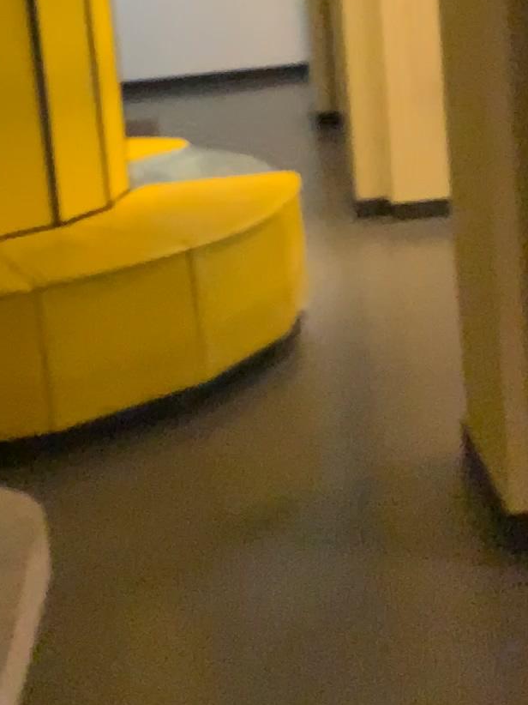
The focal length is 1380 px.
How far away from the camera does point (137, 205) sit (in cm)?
434

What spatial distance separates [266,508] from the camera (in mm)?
3463

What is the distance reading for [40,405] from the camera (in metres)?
3.81

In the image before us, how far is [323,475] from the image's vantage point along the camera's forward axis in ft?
11.9

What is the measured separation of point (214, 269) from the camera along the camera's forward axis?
4125 millimetres

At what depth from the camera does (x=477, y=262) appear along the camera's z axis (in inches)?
121

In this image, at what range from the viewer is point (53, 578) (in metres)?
3.19

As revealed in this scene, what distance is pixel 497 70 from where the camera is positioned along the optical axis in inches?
112
